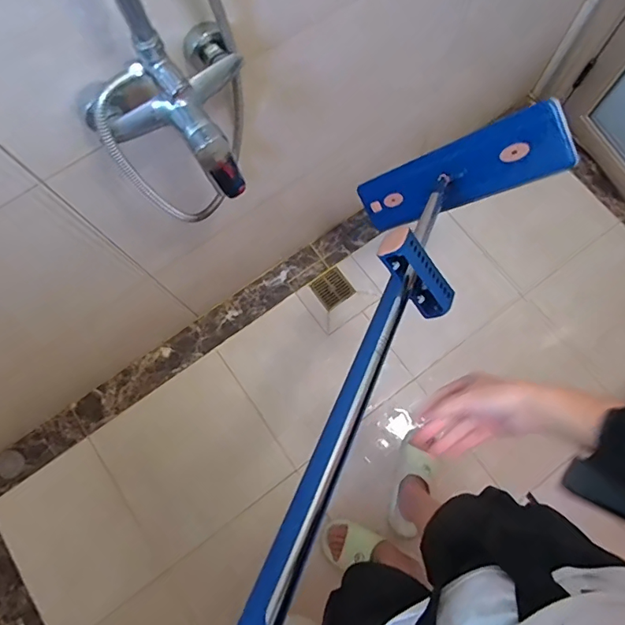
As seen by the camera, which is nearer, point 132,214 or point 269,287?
point 132,214

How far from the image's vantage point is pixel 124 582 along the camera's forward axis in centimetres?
115.7

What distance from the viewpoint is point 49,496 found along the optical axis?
3.955 feet

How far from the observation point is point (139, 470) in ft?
4.023

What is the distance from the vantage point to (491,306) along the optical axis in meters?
1.352

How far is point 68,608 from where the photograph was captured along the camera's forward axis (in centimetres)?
113.1

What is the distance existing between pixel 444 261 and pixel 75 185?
988 mm

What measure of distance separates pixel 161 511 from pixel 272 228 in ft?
2.546

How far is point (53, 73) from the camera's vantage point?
1.711ft

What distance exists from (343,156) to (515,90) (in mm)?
559

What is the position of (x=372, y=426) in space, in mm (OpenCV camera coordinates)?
(153, 287, 1223)

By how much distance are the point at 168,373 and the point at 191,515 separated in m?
0.358

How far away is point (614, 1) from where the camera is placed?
1.179 metres

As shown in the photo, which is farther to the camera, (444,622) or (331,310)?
(331,310)

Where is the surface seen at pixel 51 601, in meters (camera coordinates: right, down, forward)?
(-0.580, 0.643, 1.131)

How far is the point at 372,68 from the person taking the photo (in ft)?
4.276

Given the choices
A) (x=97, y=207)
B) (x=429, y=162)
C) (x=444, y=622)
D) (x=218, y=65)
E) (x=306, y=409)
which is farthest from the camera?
(x=306, y=409)

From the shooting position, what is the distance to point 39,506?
1.199 meters

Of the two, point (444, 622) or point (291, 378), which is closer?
point (444, 622)

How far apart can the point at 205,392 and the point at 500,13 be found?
1250mm

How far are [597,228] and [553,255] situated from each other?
0.486ft

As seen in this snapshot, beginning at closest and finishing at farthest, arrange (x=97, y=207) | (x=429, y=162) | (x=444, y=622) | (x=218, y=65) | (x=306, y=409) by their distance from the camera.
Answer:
1. (x=444, y=622)
2. (x=218, y=65)
3. (x=97, y=207)
4. (x=429, y=162)
5. (x=306, y=409)

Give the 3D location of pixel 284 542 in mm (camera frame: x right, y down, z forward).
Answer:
(-26, 212, 457)
